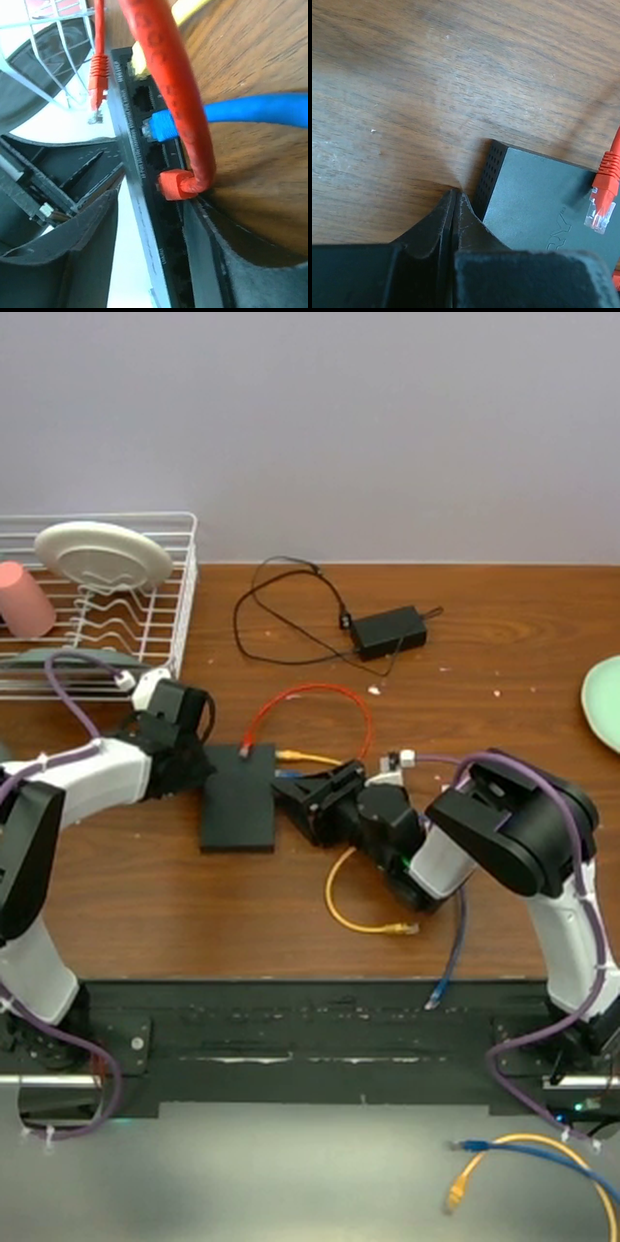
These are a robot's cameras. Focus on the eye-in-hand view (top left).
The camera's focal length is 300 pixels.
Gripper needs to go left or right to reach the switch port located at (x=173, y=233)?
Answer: Right
